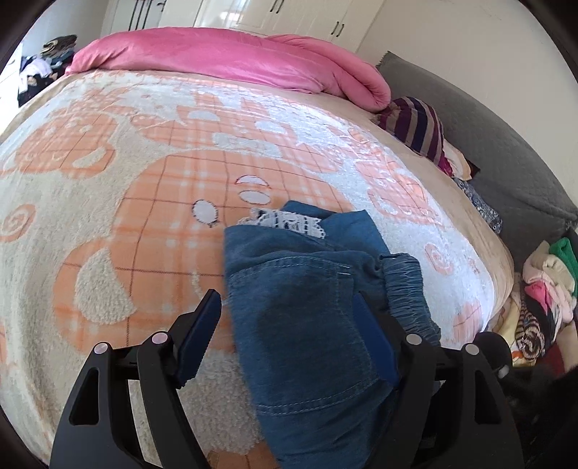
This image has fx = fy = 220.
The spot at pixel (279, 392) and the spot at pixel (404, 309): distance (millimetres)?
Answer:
~105 millimetres
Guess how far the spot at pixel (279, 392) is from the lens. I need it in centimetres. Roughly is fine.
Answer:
~10 centimetres
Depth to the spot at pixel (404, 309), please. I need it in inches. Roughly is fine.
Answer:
~6 inches
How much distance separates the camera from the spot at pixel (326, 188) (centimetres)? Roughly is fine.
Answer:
~31 centimetres
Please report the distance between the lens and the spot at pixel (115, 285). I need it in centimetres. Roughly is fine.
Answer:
~12 centimetres
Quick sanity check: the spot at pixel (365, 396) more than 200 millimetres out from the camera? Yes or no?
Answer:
no
